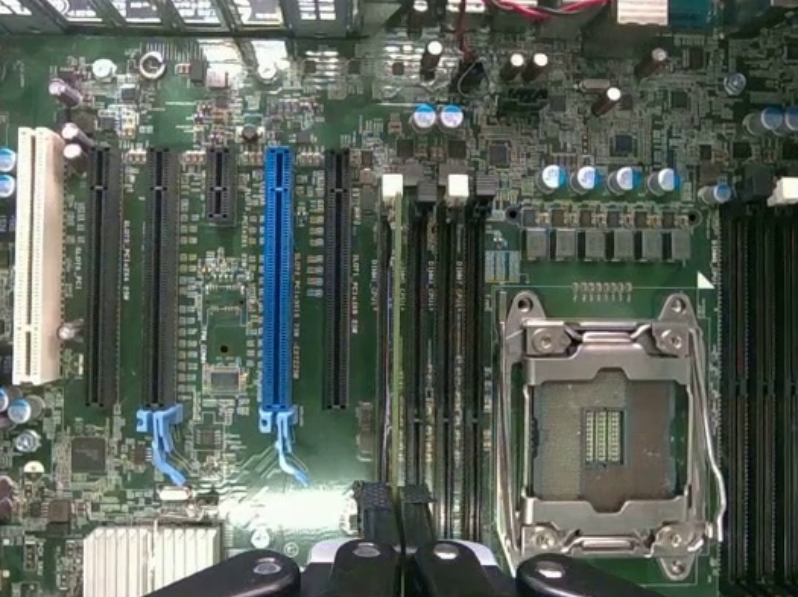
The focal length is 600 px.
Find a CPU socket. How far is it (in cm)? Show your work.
Location: (613, 474)
Opposite edges: (608, 554), (615, 319)
Size in the image = √((615 - 608)² + (554 - 319)²) = 235 px
Actual size ≈ 8.4 cm
Depth = focal length · actual size / size in the image = 600 · 8.4 / 235 = 21.4 cm
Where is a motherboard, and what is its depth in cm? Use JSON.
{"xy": [259, 327], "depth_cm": 21.4}
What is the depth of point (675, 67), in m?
0.22
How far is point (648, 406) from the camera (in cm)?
21.4
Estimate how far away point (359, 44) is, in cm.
21.8
